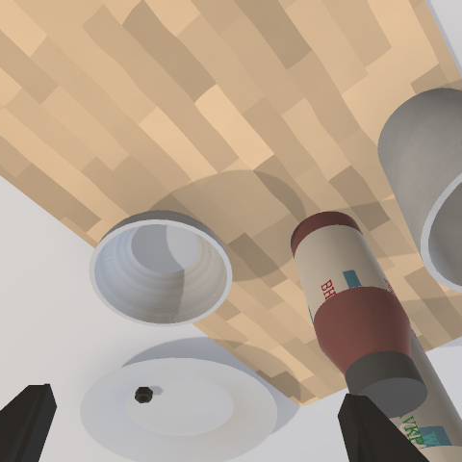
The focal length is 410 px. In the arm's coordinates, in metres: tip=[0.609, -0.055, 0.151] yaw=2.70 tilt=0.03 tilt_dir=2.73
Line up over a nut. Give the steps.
Nut: pixel (143, 395)
Where the gripper would land: (199, 151)
Offset right in the picture ~ -0.041 m
Offset up in the picture ~ -0.214 m
Picture right, in the arm's axes = (cos(yaw), sin(yaw)) = (cos(2.70), sin(2.70)) = (-0.904, 0.427)
Picture up, in the arm's axes = (-sin(yaw), cos(yaw)) = (-0.427, -0.904)
Move = offset right * picture right + offset up * picture up = -0.041 * (-0.904, 0.427) + (-0.214) * (-0.427, -0.904) = (0.128, 0.176) m
Target = tip + move = (0.609, -0.055) + (0.128, 0.176) = (0.737, 0.121) m
Length of the move = sqrt(0.128**2 + 0.176**2) = 0.218 m
Already lined up (within 0.02 m)? 0.218 >= 0.02, so no
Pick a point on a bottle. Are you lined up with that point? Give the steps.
Bottle: pixel (356, 313)
Where the gripper would land: (199, 151)
Offset right in the picture ~ 0.072 m
Offset up in the picture ~ -0.041 m
Picture right, in the arm's axes = (cos(yaw), sin(yaw)) = (cos(2.70), sin(2.70)) = (-0.904, 0.427)
Picture up, in the arm's axes = (-sin(yaw), cos(yaw)) = (-0.427, -0.904)
Move = offset right * picture right + offset up * picture up = 0.072 * (-0.904, 0.427) + (-0.041) * (-0.427, -0.904) = (-0.048, 0.068) m
Target = tip + move = (0.609, -0.055) + (-0.048, 0.068) = (0.561, 0.013) m
Length of the move = sqrt((-0.048)**2 + 0.068**2) = 0.083 m
Lined up (within 0.02 m)? 0.083 >= 0.02, so no
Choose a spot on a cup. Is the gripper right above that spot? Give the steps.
Cup: pixel (435, 165)
Where the gripper would land: (199, 151)
Offset right in the picture ~ 0.091 m
Offset up in the picture ~ 0.027 m, after correcting for the viewing angle (in raw pixels, the point is below the landing spot)
Picture right, in the arm's axes = (cos(yaw), sin(yaw)) = (cos(2.70), sin(2.70)) = (-0.904, 0.427)
Picture up, in the arm's axes = (-sin(yaw), cos(yaw)) = (-0.427, -0.904)
Move = offset right * picture right + offset up * picture up = 0.091 * (-0.904, 0.427) + 0.027 * (-0.427, -0.904) = (-0.094, 0.014) m
Target = tip + move = (0.609, -0.055) + (-0.094, 0.014) = (0.515, -0.041) m
Length of the move = sqrt((-0.094)**2 + 0.014**2) = 0.095 m
Lined up (within 0.02 m)? 0.095 >= 0.02, so no
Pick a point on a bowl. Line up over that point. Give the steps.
Bowl: pixel (161, 269)
Where the gripper would land: (199, 151)
Offset right in the picture ~ -0.022 m
Offset up in the picture ~ -0.084 m
Picture right, in the arm's axes = (cos(yaw), sin(yaw)) = (cos(2.70), sin(2.70)) = (-0.904, 0.427)
Picture up, in the arm's axes = (-sin(yaw), cos(yaw)) = (-0.427, -0.904)
Move = offset right * picture right + offset up * picture up = -0.022 * (-0.904, 0.427) + (-0.084) * (-0.427, -0.904) = (0.056, 0.067) m
Target = tip + move = (0.609, -0.055) + (0.056, 0.067) = (0.665, 0.012) m
Length of the move = sqrt(0.056**2 + 0.067**2) = 0.087 m
Already lined up (within 0.02 m)? 0.087 >= 0.02, so no
